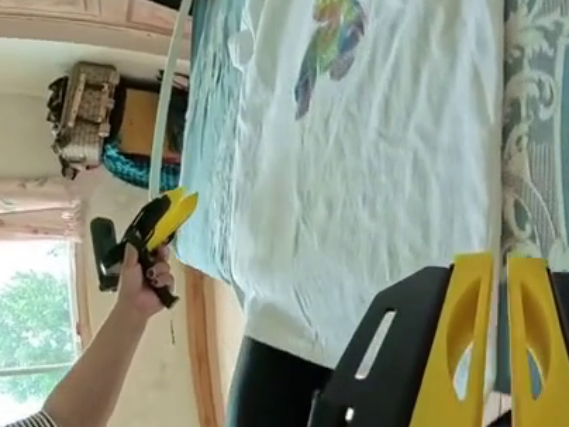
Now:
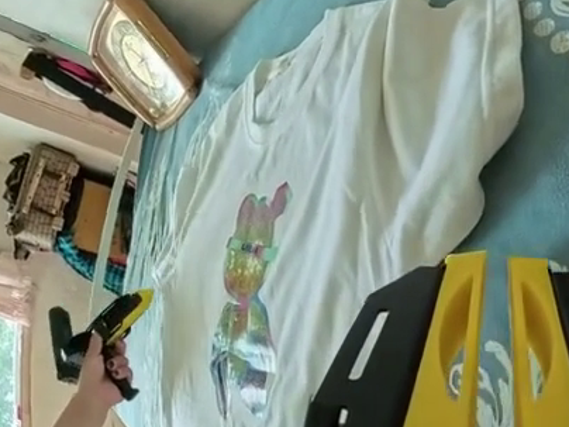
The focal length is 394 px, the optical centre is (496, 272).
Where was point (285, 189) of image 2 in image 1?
out of view
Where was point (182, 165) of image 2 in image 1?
out of view
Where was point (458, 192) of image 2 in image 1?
out of view
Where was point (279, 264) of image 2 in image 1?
out of view
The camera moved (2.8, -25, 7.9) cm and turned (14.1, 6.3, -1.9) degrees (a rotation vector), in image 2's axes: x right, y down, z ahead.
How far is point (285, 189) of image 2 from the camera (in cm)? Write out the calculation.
Same point in image 1: out of view, so can't triangulate
Depth by eye ≈ 36.4 cm
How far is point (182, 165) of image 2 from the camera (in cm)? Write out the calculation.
Same point in image 1: out of view, so can't triangulate
Depth by eye ≈ 67.0 cm
